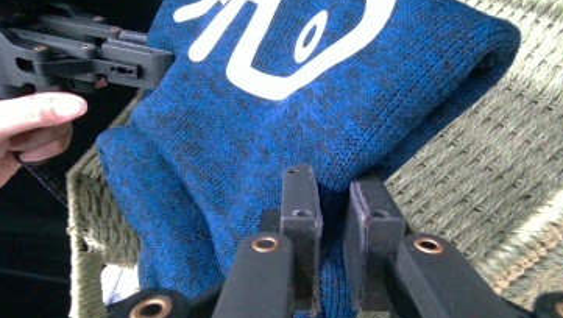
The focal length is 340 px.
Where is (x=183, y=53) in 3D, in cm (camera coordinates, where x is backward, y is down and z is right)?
(-20.0, -6.1, -5.7)

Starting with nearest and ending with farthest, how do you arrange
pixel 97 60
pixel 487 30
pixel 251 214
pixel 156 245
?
pixel 487 30, pixel 251 214, pixel 156 245, pixel 97 60

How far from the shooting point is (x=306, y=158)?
10.8 cm

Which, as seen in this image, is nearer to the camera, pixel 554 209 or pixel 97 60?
pixel 554 209

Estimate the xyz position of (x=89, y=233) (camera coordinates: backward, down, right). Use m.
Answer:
(-0.250, 0.054, -0.140)

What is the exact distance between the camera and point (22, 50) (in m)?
0.192

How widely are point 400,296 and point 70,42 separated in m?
0.226

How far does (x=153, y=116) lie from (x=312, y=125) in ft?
0.375

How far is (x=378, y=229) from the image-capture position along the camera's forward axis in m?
0.074

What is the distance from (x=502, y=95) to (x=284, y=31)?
0.546 feet

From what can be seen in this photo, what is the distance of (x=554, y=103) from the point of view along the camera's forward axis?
0.205 meters

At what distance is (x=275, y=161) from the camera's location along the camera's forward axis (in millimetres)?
123

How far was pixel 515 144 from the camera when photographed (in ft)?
0.682

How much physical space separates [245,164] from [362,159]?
0.060 metres

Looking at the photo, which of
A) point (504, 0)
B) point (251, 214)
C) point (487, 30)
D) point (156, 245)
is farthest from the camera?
point (504, 0)

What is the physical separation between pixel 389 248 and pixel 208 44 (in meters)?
0.154

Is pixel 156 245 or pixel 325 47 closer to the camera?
pixel 325 47

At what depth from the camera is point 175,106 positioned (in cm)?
18.5

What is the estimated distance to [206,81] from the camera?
17.9 centimetres

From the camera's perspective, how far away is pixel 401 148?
10.3cm

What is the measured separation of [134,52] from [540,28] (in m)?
0.272

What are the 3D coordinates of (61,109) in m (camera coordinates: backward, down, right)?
(-0.216, -0.031, -0.137)

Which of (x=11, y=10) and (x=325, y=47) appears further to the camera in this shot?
(x=11, y=10)
